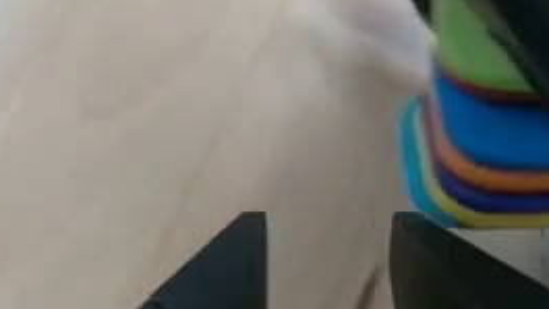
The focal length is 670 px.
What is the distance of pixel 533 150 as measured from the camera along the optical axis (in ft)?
0.336

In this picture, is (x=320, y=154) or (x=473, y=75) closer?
(x=473, y=75)

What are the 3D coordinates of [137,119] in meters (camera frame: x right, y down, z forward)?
(-0.032, -0.008, 0.158)

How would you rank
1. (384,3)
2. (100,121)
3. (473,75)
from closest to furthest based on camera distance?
(473,75) → (100,121) → (384,3)

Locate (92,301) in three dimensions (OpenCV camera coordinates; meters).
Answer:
(-0.034, 0.028, 0.128)

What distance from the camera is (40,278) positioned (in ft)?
0.422

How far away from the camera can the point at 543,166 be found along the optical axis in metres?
0.103

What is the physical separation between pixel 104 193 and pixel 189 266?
6.5 centimetres

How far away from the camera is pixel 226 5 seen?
0.623ft

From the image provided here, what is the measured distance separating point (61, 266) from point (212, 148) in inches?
1.73

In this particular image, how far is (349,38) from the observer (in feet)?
0.629

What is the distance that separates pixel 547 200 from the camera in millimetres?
107

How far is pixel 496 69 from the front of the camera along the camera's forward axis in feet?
0.329

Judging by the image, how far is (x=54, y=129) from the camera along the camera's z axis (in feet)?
0.495

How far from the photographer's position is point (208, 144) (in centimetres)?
15.7

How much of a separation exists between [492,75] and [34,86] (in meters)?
0.105

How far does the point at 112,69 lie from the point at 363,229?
0.236ft

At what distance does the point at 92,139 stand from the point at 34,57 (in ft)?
0.097

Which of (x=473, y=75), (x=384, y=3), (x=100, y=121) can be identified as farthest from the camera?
(x=384, y=3)

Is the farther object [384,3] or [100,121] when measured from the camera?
[384,3]

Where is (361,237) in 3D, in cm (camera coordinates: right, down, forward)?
(1.9, 1.8, 15.0)

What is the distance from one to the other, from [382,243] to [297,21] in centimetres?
7.3
